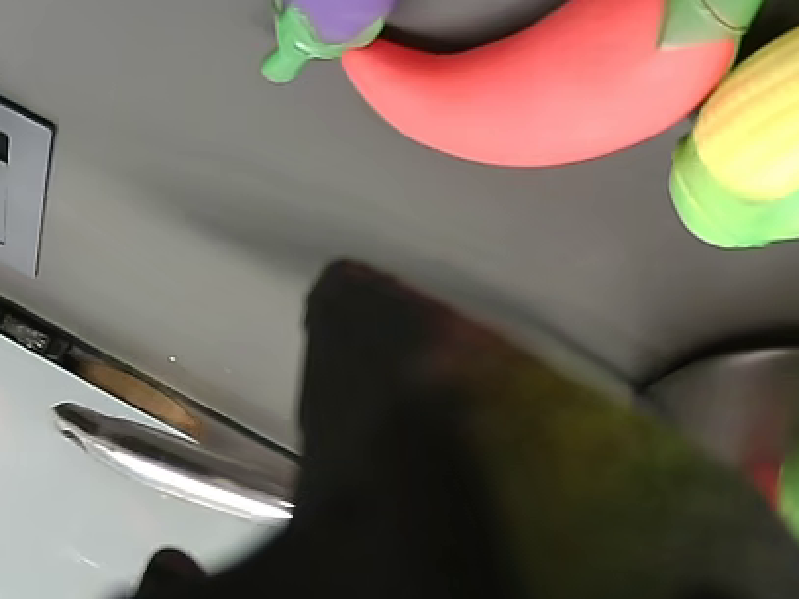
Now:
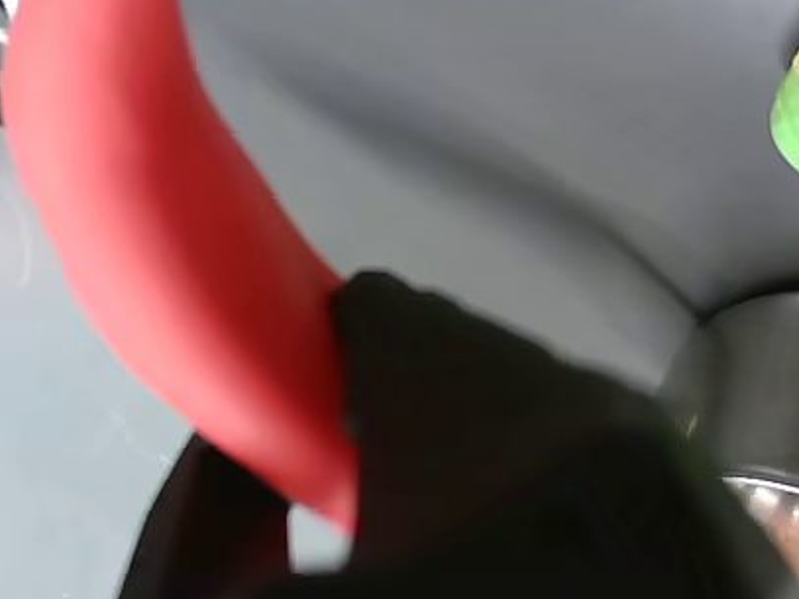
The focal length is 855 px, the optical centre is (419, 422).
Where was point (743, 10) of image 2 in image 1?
hidden
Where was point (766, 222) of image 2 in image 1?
[691, 290]
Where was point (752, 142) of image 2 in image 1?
[660, 219]
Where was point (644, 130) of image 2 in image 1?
[552, 219]
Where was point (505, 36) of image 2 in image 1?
[395, 146]
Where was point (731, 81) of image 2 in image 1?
[634, 160]
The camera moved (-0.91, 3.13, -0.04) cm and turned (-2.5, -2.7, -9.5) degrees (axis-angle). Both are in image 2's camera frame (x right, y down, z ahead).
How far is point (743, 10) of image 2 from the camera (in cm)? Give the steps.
In image 1: hidden, so can't triangulate
Estimated depth: about 21.4 cm
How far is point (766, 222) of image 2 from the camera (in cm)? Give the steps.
In image 1: (691, 290)
Lens distortion: too large to triangulate
Estimated depth: about 28.5 cm
